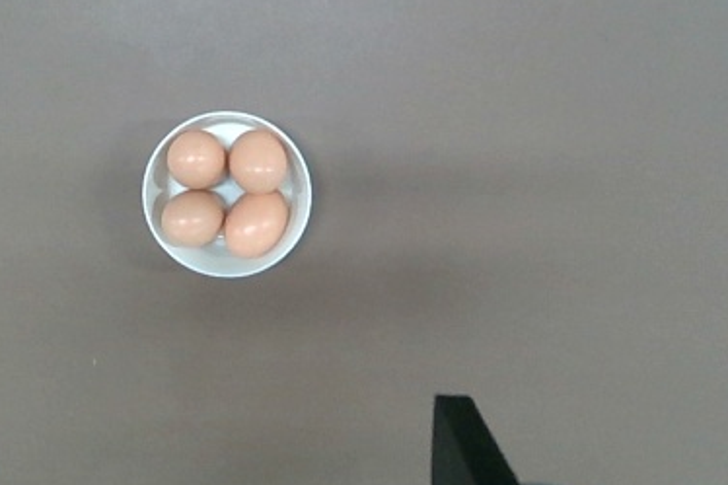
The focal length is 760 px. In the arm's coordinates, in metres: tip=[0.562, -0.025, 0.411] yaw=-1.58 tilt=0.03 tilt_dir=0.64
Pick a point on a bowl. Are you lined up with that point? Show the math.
Bowl: pixel (228, 195)
Going straight down, the gripper lands at: (255, 171)
Error right in the image ≈ -0.021 m
Error up in the image ≈ -0.021 m
Image right, in the arm's axes = (cos(yaw), sin(yaw)) = (cos(-1.58), sin(-1.58)) = (-0.009, -1.000)
Image up, in the arm's axes = (-sin(yaw), cos(yaw)) = (1.000, -0.009)
Move = error right × image right + error up × image up = -0.021 × (-0.009, -1.000) + (-0.021) × (1.000, -0.009) = (-0.021, 0.021) m
Goal = tip + move = (0.562, -0.025) + (-0.021, 0.021) = (0.541, -0.004) m
Distance to move = √((-0.021)² + 0.021²) = 0.030 m
Lined up (within 0.02 m)? 0.030 ≥ 0.02, so no
